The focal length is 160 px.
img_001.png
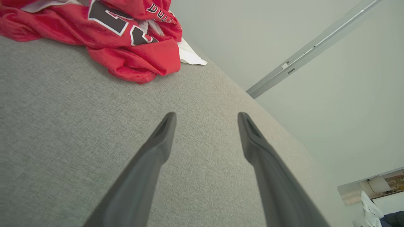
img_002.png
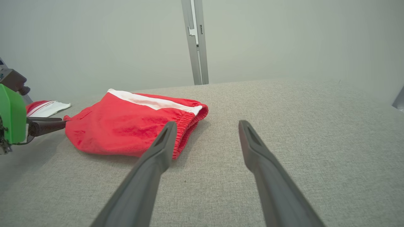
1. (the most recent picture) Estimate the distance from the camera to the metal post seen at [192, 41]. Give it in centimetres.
67.3 cm.
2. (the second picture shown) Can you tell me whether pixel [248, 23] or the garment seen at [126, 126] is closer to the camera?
That's the garment seen at [126, 126].
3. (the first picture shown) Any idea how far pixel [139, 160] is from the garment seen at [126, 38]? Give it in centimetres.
17.3 cm or so.
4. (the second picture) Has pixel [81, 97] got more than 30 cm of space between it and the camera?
Yes.
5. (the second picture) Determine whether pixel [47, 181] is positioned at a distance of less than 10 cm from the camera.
No.
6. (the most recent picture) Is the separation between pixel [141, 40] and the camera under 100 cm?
Yes.
